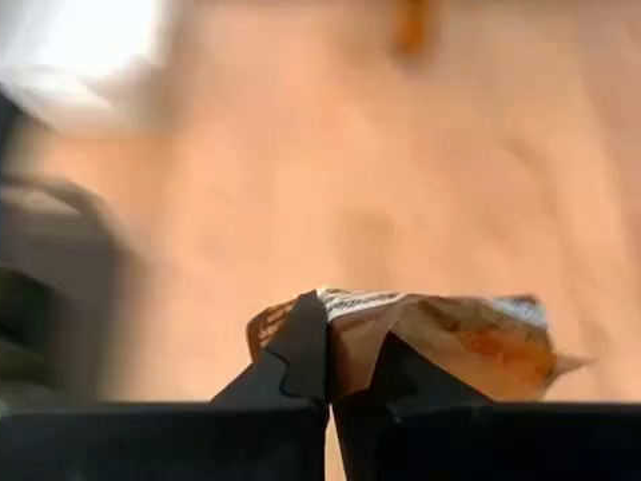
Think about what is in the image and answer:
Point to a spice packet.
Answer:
(454,344)

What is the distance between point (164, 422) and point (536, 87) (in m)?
0.49

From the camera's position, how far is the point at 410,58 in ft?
1.48

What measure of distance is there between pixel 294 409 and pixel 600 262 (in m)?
0.40

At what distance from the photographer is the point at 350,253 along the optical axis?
36.3 cm

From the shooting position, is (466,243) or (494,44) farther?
(494,44)

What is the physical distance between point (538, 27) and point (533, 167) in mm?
176

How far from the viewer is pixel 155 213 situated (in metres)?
0.37

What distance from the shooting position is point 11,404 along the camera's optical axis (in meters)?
0.23

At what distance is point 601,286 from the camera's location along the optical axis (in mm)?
357

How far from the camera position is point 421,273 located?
14.06 inches

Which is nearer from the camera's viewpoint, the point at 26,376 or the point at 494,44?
the point at 26,376

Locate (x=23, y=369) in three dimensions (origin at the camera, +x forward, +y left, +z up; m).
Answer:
(0.274, 0.202, -0.088)

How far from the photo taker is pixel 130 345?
32.6cm

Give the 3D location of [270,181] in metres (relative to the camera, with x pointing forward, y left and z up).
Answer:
(0.389, 0.046, 0.054)

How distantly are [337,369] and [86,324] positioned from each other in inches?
12.40

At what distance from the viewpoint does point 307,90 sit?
0.43 m

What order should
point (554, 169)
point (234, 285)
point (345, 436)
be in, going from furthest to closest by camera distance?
point (554, 169)
point (234, 285)
point (345, 436)
